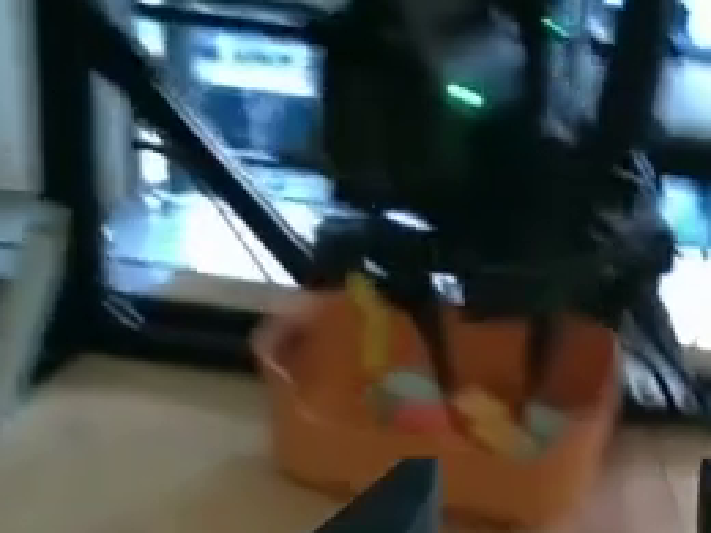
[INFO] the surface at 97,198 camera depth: 62.5 centimeters.
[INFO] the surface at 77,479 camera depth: 51.1 centimeters.
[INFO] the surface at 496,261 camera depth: 38.0 centimeters.
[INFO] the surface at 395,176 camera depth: 34.6 centimeters.
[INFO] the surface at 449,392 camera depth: 57.5 centimeters.
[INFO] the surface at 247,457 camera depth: 54.0 centimeters.
